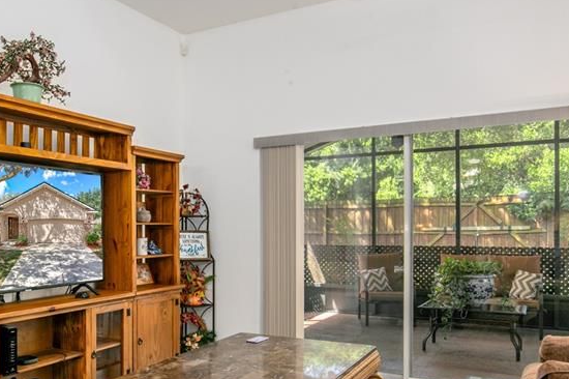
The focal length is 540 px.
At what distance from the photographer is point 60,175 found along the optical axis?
3422 mm

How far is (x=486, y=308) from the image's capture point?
4265 mm

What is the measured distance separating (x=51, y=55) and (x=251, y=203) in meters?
2.18

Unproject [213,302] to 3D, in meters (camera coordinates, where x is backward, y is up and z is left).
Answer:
(-4.98, -1.07, 0.68)

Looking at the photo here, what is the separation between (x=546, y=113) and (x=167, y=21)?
317cm

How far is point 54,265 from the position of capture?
3.35 m

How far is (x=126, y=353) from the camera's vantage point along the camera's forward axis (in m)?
3.70

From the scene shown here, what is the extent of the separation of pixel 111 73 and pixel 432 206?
2784 millimetres

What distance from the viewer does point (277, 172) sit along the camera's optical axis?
4.78 metres

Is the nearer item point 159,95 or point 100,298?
point 100,298

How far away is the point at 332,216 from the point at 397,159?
2.33 feet

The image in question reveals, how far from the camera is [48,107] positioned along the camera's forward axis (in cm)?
313

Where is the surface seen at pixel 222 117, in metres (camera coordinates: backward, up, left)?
(-5.08, 0.67, 0.59)

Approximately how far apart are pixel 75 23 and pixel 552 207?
373cm

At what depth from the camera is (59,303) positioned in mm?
3196

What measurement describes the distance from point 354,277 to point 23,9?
3244 millimetres

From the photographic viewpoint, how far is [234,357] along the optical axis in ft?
9.18

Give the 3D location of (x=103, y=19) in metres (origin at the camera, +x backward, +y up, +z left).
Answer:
(-4.27, 1.36, 1.45)

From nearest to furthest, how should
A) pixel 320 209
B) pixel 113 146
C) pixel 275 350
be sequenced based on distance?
pixel 275 350 → pixel 113 146 → pixel 320 209

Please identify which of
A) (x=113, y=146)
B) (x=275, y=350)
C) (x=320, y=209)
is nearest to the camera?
(x=275, y=350)

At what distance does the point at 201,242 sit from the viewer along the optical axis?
488 cm

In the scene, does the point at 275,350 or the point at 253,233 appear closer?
the point at 275,350

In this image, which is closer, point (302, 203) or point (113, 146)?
point (113, 146)
